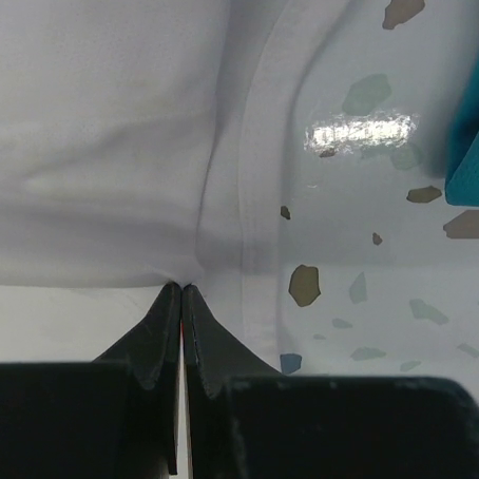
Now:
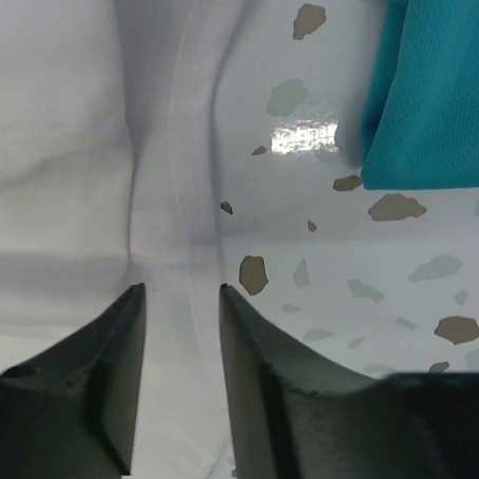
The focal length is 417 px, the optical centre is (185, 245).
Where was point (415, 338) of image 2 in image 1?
[477, 367]
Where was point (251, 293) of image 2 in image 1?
[300, 305]
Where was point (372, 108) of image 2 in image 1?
[467, 112]
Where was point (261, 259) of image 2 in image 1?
[315, 269]
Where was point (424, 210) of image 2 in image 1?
out of view
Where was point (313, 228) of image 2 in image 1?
[378, 241]
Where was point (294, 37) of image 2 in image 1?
[384, 26]
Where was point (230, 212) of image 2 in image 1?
[287, 217]
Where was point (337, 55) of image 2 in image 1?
[431, 49]
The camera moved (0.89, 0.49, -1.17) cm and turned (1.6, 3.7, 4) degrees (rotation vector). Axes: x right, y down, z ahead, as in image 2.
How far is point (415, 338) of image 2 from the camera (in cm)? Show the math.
In image 1: (477, 367)
Lens distortion: too large to triangulate
Estimated depth ~ 19.0 cm
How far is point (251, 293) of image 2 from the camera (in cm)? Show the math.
In image 1: (300, 305)
Lens distortion: small
Corrected for the turn = (300, 305) rotated by (-1.6, -3.7, -4) degrees = (276, 309)
Parallax in x = 276 - 251 = 25 px
Pixels from centre = 276 - 185 = 91 px
Depth = (focal length * move right - pixels from centre * move ahead) / parallax = (417 * 0.89 - 91 * (-1.17)) / 25 = (371.13 - (-106.47)) / 25 = 477.6 / 25 = 19.1 cm
